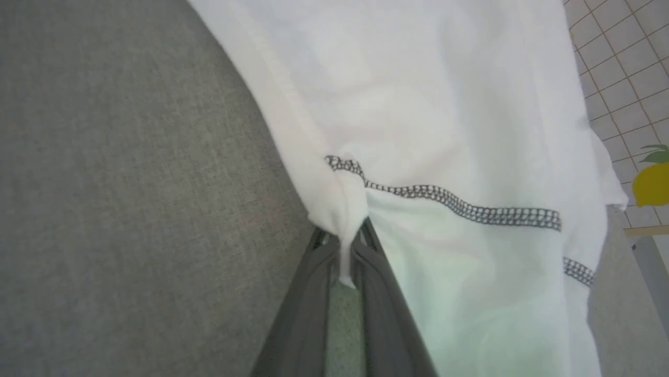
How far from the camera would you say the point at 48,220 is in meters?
0.079

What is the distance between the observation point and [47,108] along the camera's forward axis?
0.087m

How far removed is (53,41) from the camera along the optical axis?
0.092 m

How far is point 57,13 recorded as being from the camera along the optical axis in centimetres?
9.5
